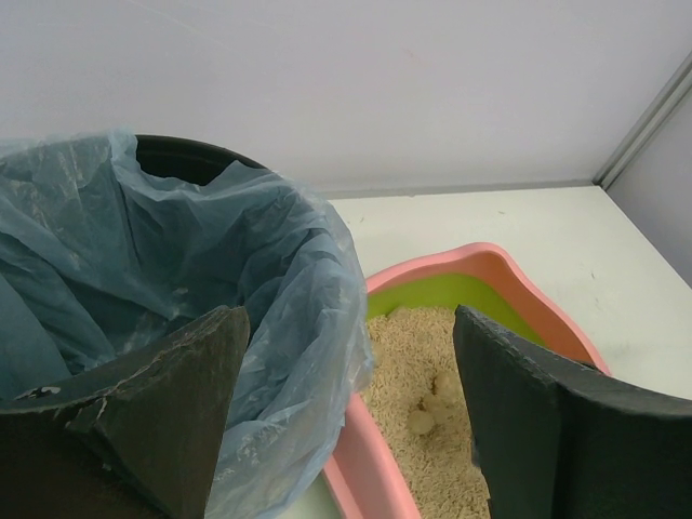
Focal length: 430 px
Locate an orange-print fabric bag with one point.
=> Not in this picture.
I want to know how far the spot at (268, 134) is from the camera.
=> 58.6cm.
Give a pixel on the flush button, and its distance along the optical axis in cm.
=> No flush button in this image.
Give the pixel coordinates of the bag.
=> (216, 249)
